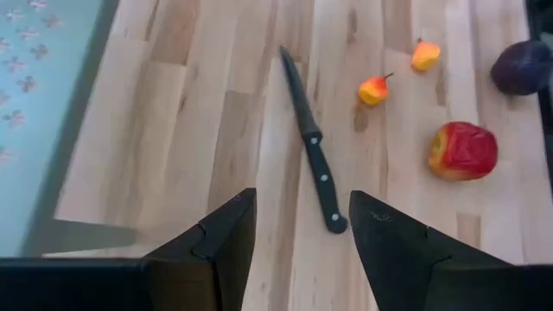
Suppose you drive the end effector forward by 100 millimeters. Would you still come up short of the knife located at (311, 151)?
Yep.

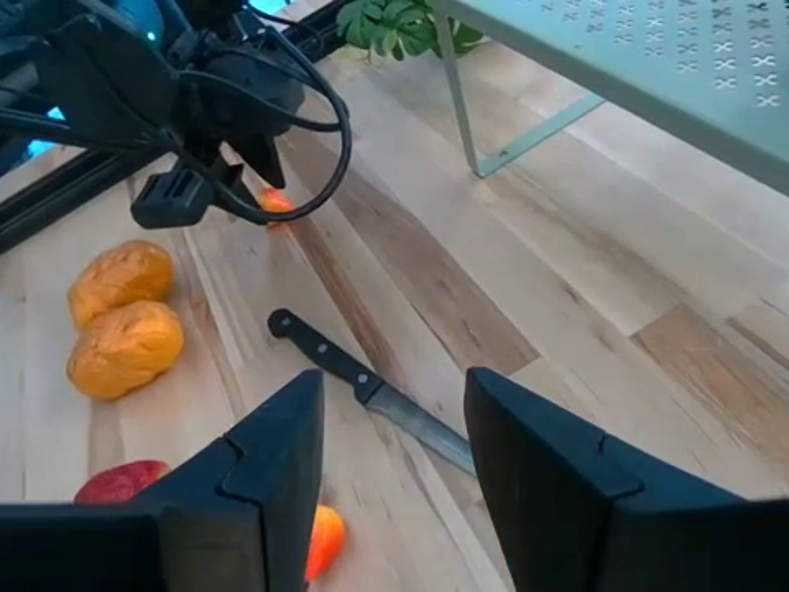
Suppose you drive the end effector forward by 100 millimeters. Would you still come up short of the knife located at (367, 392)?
Yep.

